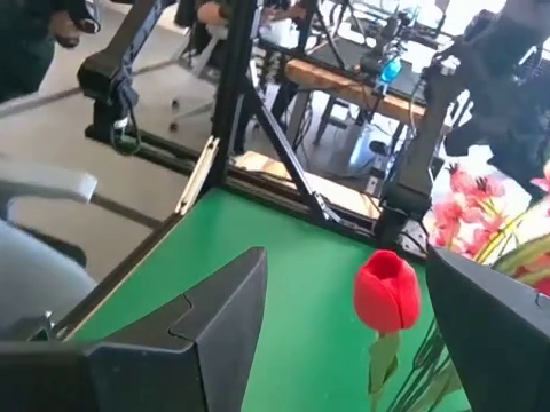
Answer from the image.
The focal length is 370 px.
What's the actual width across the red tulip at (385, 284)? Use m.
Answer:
around 0.032 metres
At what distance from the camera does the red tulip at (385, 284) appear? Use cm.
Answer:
around 17.3 centimetres
